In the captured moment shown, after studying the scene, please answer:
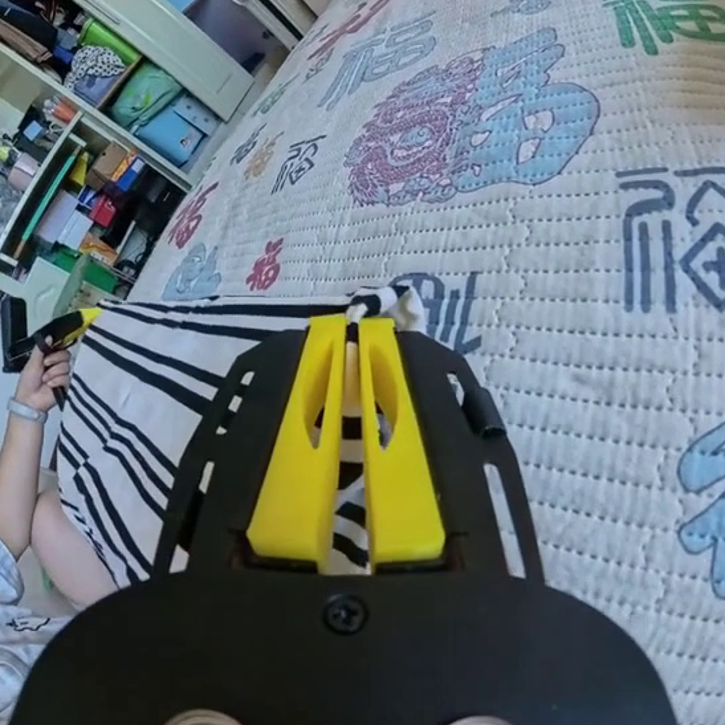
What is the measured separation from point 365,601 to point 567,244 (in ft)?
0.51

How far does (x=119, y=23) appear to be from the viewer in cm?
115.8

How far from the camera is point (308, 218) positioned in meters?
0.27

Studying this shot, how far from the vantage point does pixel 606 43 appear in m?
0.15

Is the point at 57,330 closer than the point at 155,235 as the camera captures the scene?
Yes

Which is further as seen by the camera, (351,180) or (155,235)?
(155,235)

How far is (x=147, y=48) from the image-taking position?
133.3 cm

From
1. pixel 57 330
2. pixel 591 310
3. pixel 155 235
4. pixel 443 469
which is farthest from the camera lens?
pixel 155 235

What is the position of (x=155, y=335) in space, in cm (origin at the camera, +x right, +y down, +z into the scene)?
(-20.5, -2.3, 33.7)

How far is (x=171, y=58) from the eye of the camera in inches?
57.29

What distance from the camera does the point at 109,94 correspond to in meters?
1.36

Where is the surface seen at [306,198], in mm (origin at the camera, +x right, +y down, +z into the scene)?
(-45, -133, 283)

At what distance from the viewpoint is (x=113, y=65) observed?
129.6 centimetres

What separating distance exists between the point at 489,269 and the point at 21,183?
2.17m

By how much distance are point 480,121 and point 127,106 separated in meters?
2.23

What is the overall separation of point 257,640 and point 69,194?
2.43m

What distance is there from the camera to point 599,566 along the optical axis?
4.02 inches

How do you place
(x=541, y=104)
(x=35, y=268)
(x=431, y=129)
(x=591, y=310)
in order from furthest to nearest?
1. (x=35, y=268)
2. (x=431, y=129)
3. (x=541, y=104)
4. (x=591, y=310)

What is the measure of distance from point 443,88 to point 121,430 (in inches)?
15.92

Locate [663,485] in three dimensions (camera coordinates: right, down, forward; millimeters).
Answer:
(99, 43, 97)

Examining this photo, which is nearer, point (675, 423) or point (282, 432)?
point (282, 432)

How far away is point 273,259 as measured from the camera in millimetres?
285

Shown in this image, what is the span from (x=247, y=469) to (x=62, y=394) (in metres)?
0.54
